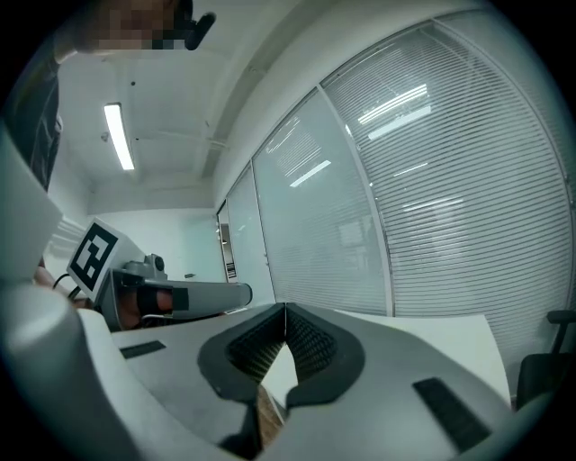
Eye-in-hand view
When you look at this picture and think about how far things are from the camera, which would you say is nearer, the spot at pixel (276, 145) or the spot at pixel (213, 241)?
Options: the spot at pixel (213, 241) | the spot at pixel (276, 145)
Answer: the spot at pixel (276, 145)
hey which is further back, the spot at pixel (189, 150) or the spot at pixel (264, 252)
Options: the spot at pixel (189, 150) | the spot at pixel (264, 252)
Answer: the spot at pixel (189, 150)
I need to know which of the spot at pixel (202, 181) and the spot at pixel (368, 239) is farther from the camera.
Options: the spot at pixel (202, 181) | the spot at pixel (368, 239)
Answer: the spot at pixel (202, 181)
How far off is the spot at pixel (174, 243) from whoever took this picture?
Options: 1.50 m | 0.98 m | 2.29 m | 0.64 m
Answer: 2.29 m
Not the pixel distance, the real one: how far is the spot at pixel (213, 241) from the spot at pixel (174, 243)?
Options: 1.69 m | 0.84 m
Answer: 0.84 m
